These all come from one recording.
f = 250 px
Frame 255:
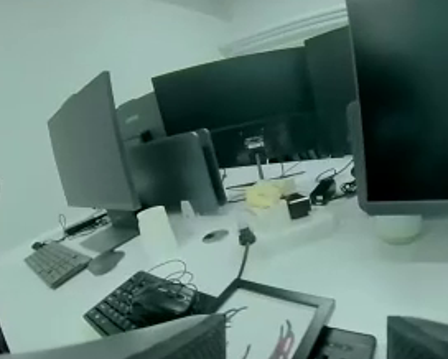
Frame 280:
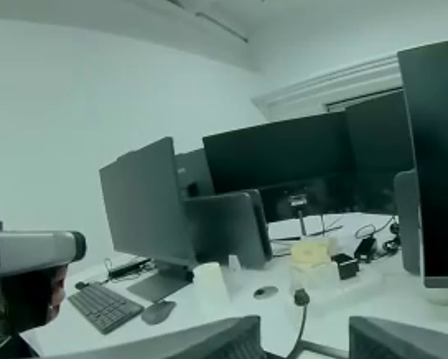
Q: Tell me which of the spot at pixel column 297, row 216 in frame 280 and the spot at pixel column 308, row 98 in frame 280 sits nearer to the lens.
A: the spot at pixel column 297, row 216 in frame 280
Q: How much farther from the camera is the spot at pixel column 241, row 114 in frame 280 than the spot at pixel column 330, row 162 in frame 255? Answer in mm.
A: 2286mm
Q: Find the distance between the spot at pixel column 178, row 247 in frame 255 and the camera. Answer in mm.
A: 619mm
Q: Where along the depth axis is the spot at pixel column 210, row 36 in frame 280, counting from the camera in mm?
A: 3184mm
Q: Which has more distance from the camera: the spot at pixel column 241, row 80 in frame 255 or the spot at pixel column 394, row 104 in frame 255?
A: the spot at pixel column 241, row 80 in frame 255
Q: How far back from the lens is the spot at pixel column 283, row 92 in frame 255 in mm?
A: 796mm
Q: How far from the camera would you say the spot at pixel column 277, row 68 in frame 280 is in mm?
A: 3480mm
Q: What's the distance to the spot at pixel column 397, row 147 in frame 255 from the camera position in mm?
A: 208mm
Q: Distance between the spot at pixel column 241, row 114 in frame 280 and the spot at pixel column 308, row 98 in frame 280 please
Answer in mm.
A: 1007mm
